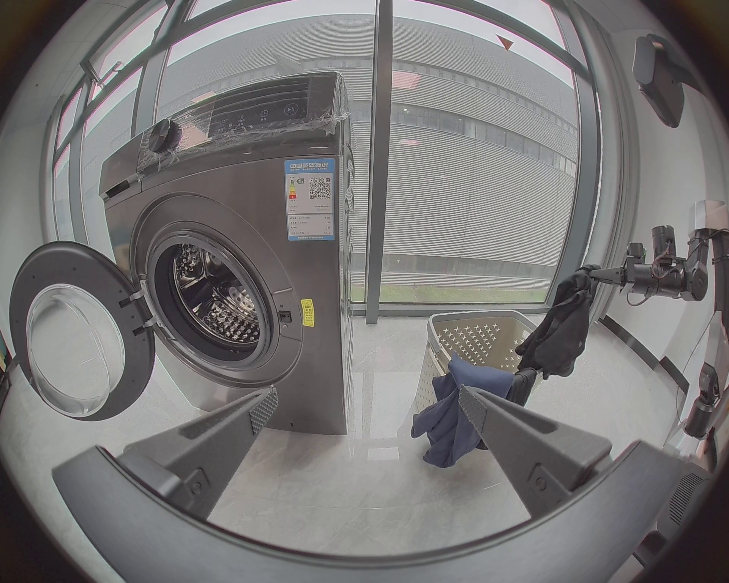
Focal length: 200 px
Say the depth of the spot at pixel (528, 273). 46.6 inches
The spot at pixel (358, 311) — depth? 45.2 inches
Estimate how far from the lens the spot at pixel (387, 345) is. 37.7 inches
Pick the nearer of the spot at pixel (388, 279) and the spot at pixel (362, 168). the spot at pixel (362, 168)
Does the spot at pixel (438, 145) sit beyond the 50 inches mark from the camera? Reply YES or NO. NO
Next, the distance between the spot at pixel (362, 168) and the spot at pixel (358, 311). 29.9 inches
